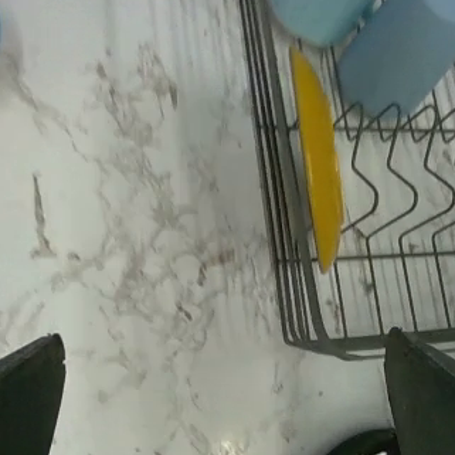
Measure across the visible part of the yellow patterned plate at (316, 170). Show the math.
Physical size ≈ 12.1 cm
Edge pixels: (306, 58), (334, 258)
Size in the image = sqrt((334 - 306)^2 + (258 - 58)^2) = 202 px
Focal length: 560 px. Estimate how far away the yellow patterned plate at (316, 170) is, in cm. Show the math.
Distance from the camera = focal length * physical size / size in the image = 560 * 12.1 / 202 = 33.5 cm
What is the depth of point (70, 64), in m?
0.423
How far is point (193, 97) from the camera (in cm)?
44.5
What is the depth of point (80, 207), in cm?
39.8
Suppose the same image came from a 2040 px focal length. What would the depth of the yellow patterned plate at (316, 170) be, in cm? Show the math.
Distance from the camera = focal length * physical size / size in the image = 2040 * 12.1 / 202 = 122.2 cm
